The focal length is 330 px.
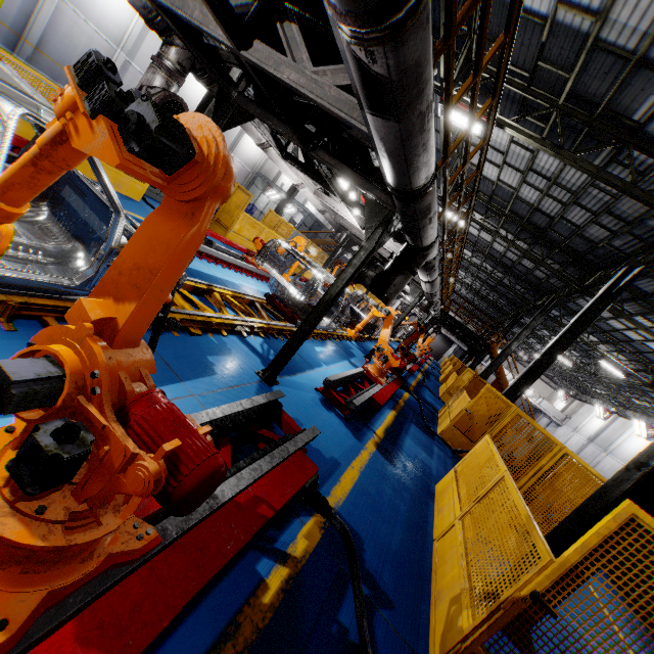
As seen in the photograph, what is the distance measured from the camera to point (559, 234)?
14250mm

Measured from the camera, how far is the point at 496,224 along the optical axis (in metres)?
17.8

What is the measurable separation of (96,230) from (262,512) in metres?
3.50

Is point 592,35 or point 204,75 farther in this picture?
point 592,35

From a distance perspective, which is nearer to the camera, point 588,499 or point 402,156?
point 402,156

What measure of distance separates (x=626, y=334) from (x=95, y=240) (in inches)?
966

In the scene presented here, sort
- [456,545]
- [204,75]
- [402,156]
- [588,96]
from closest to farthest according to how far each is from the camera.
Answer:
[402,156], [456,545], [204,75], [588,96]

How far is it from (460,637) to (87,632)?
3057 millimetres

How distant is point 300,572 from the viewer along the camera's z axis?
2854mm

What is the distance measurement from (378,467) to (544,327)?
30.3 m

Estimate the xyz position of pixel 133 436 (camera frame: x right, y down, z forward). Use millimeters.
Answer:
(-847, 481, 1431)

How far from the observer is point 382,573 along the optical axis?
3.52 m

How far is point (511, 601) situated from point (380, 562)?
1.37 meters

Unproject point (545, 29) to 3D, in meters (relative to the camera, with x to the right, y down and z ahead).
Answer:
(4.91, -6.71, 7.36)

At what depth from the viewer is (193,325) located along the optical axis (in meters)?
5.23

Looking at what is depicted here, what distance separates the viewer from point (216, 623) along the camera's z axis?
211cm

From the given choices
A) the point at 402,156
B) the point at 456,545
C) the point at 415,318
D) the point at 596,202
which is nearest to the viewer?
the point at 402,156

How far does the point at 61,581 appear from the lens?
55.4 inches

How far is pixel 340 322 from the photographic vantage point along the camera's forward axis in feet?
34.0

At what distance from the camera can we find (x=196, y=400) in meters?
3.87

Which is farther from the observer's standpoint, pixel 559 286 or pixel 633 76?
pixel 559 286

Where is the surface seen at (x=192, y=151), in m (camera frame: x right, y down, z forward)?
(-0.59, -0.77, 1.44)

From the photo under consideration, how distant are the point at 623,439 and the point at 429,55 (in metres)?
41.8
